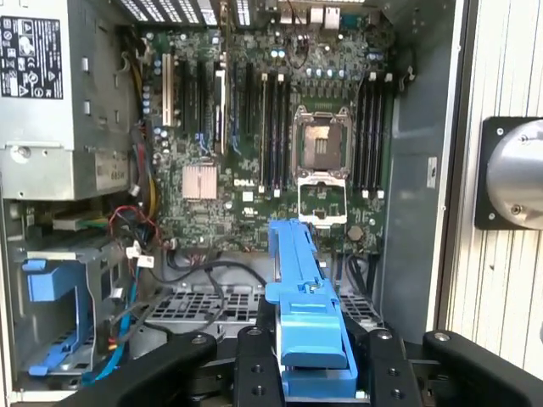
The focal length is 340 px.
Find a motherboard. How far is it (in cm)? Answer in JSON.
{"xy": [268, 122], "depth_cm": 43.4}
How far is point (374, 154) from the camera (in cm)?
44.7
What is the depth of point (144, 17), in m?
0.393
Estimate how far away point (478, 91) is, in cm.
46.8
